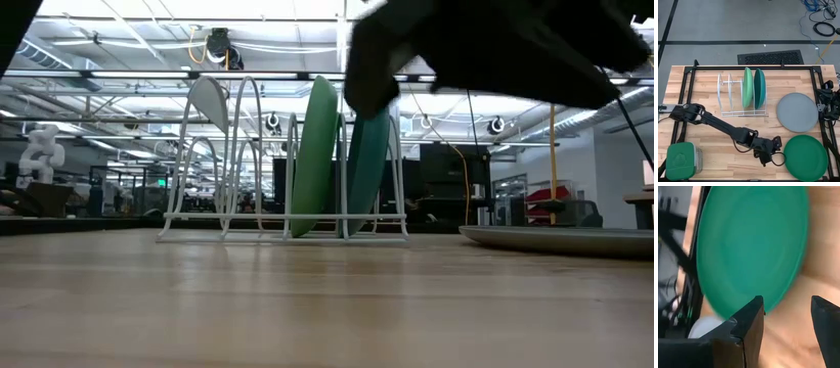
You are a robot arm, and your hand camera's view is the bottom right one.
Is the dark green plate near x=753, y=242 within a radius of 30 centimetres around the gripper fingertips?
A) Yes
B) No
A
